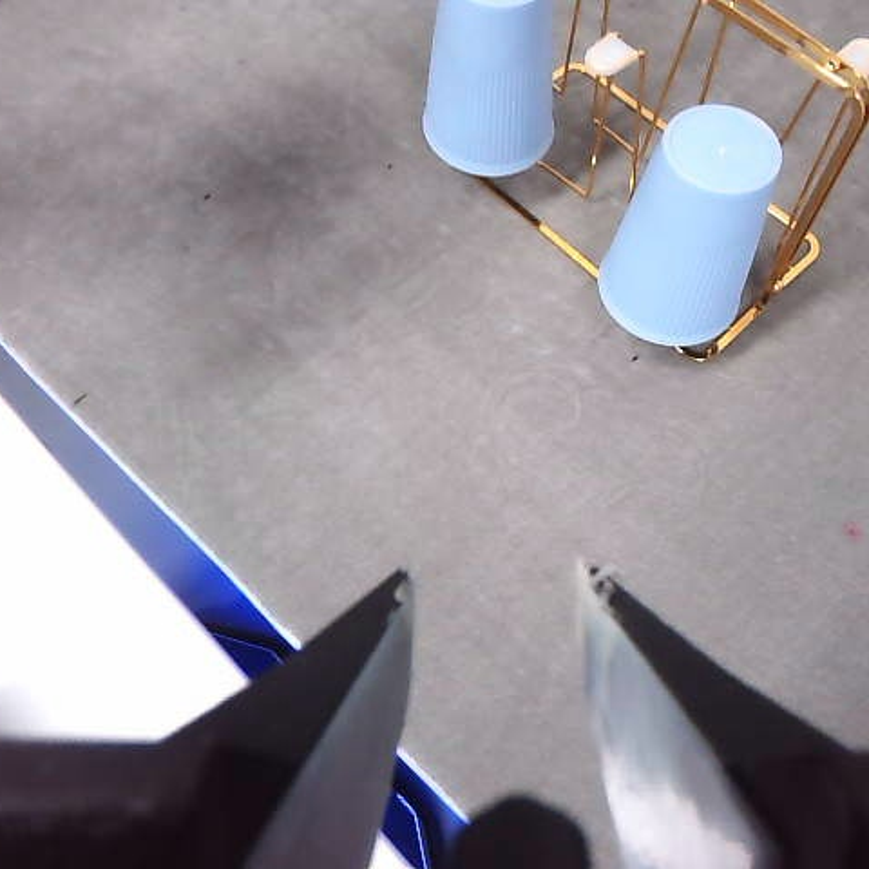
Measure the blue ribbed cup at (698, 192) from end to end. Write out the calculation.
Real size: about 12.5 cm
Endpoints: (654, 341), (724, 105)
Size in the image = sqrt((724 - 654)^2 + (341 - 105)^2) = 246 px
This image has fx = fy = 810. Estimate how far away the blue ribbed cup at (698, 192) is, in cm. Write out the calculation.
Depth = focal length * real size / size in the image = 810 * 12.5 / 246 = 41.2 cm
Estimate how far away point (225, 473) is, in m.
0.459
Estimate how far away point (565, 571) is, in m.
0.445
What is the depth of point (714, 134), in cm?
38.0
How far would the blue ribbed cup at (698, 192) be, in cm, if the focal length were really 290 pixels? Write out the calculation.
Depth = focal length * real size / size in the image = 290 * 12.5 / 246 = 14.7 cm
